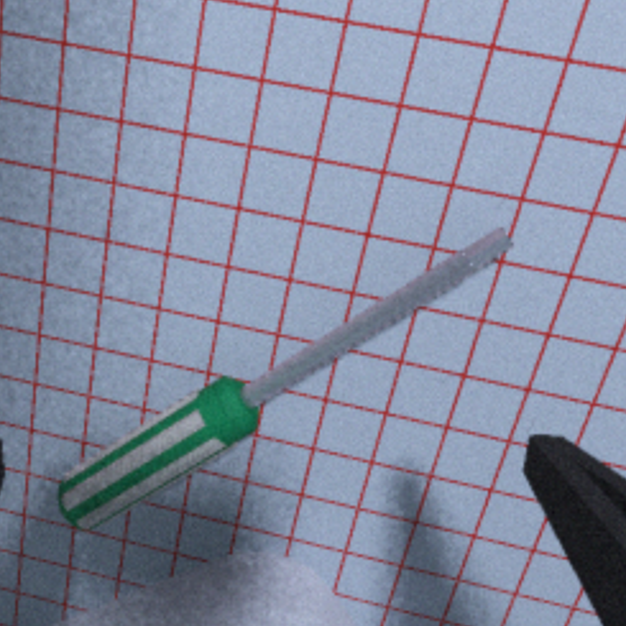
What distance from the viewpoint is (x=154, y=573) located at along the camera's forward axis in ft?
0.790

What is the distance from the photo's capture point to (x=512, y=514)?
0.224 meters

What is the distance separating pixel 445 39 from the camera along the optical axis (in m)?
0.169

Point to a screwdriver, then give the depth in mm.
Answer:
(236, 404), 196 mm

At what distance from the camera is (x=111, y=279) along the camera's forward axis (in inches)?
7.79

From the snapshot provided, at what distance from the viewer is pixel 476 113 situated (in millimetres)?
176

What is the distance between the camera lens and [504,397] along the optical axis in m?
0.208
